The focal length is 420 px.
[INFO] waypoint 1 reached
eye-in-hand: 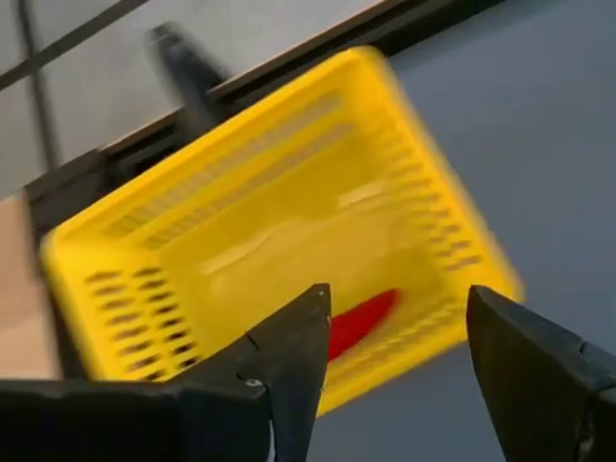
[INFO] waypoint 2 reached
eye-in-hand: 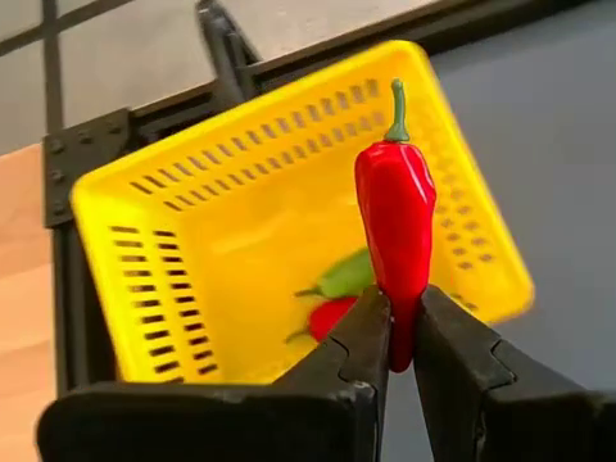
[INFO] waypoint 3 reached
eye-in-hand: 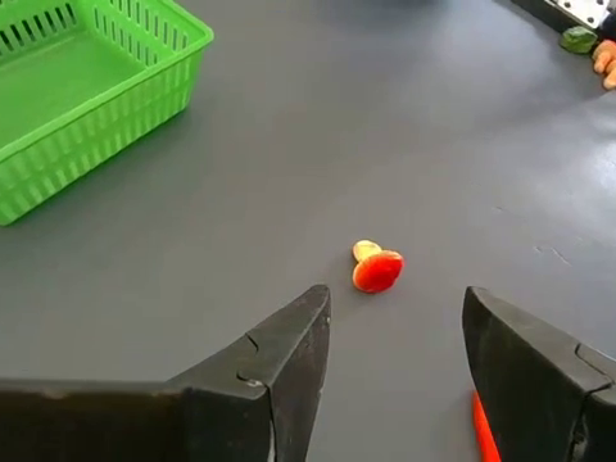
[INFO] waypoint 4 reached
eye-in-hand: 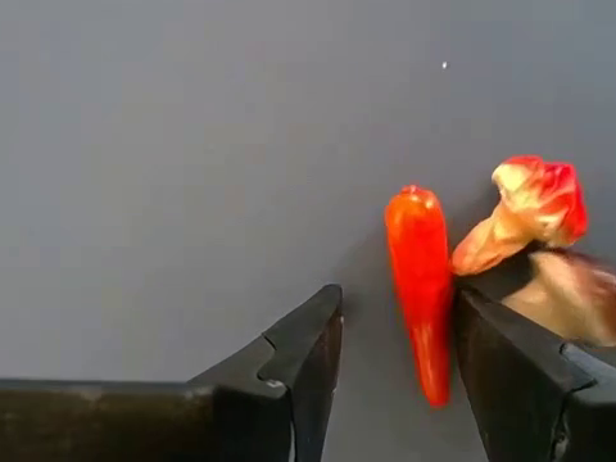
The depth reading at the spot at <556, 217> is 8.3 cm.
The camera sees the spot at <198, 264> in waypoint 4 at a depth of 11.3 cm.
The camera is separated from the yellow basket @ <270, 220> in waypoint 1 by 21.8 cm.
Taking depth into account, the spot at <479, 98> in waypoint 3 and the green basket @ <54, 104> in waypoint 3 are 31.4 cm apart.
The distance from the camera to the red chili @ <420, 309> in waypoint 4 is 9.5 cm.
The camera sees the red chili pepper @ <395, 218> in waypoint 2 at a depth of 9.2 cm.
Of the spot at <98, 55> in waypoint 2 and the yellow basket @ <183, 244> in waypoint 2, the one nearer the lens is the yellow basket @ <183, 244> in waypoint 2.
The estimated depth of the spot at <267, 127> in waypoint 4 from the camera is 11.2 cm.
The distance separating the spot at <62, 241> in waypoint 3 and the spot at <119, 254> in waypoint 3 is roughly 2.8 cm.
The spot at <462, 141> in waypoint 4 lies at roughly 10.7 cm from the camera.
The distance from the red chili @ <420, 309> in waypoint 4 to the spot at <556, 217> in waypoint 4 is 3.6 cm.
